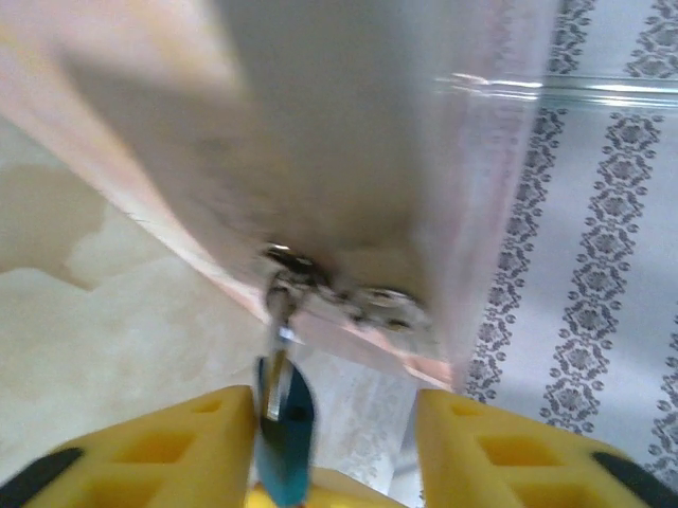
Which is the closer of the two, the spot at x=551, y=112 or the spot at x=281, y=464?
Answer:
The spot at x=281, y=464
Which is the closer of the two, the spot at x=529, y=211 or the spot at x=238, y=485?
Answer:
The spot at x=238, y=485
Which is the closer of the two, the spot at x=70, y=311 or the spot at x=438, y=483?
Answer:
The spot at x=438, y=483
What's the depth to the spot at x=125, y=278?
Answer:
0.115 m
